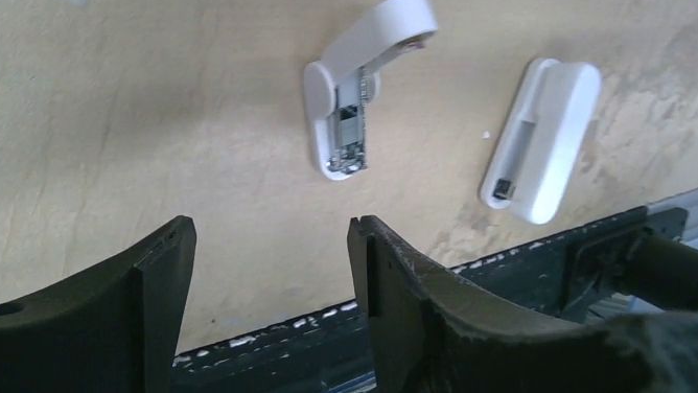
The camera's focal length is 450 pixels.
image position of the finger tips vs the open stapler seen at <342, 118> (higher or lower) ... lower
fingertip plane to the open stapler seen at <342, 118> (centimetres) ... 7.3
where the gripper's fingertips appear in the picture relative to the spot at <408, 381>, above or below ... above
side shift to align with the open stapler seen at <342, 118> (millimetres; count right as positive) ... +27
